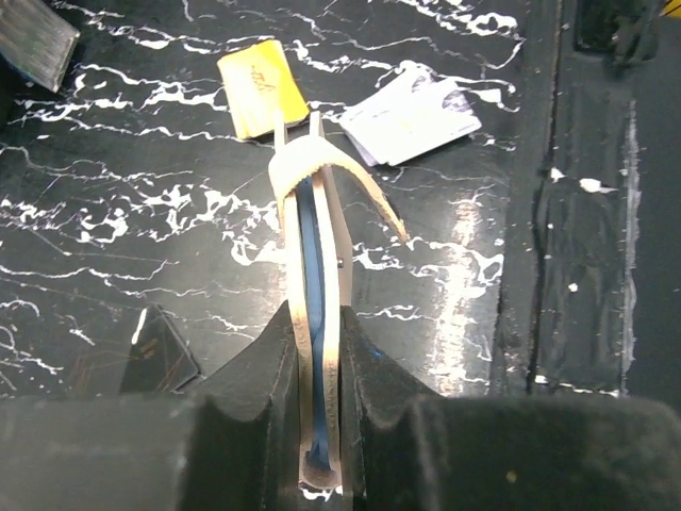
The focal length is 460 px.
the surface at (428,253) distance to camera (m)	0.37
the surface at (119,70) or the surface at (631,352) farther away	surface at (119,70)
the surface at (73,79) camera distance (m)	0.42
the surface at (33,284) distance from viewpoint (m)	0.37
